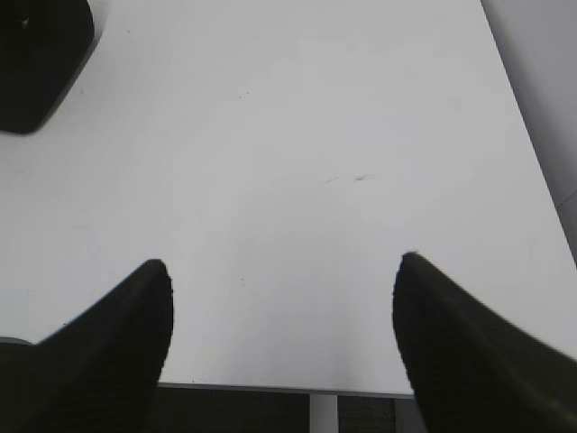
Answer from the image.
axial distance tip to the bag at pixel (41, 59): 30.5 centimetres
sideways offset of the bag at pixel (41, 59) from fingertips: 20.4 centimetres left
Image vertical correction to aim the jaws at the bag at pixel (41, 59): up
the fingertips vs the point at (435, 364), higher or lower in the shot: higher
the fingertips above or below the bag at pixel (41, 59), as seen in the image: below
